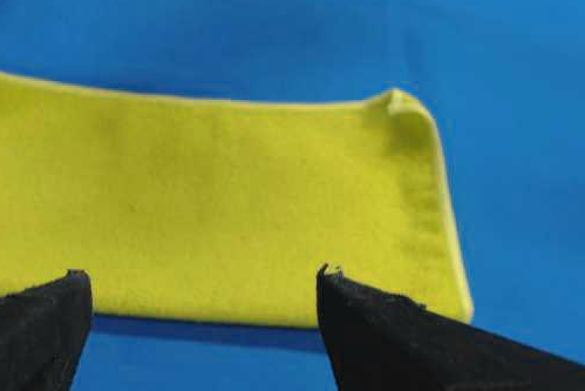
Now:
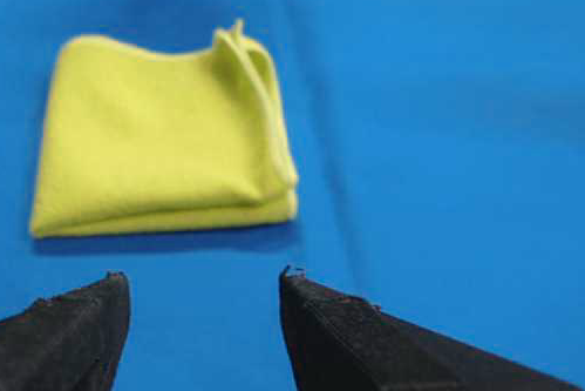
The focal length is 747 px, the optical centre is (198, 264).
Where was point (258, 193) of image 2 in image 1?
hidden
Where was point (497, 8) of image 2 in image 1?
out of view
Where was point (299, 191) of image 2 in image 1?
hidden
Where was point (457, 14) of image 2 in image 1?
out of view
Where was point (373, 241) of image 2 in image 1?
out of view
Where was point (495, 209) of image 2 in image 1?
out of view
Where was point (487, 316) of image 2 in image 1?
out of view
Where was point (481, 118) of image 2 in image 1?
out of view
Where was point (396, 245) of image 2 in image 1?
out of view
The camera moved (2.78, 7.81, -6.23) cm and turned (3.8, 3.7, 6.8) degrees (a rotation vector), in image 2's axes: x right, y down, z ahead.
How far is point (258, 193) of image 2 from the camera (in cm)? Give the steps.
Match in image 1: hidden, so can't triangulate
Depth by eye ≈ 38.5 cm
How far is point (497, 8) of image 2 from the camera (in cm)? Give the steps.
Match in image 1: out of view, so can't triangulate
Depth by eye ≈ 53.0 cm
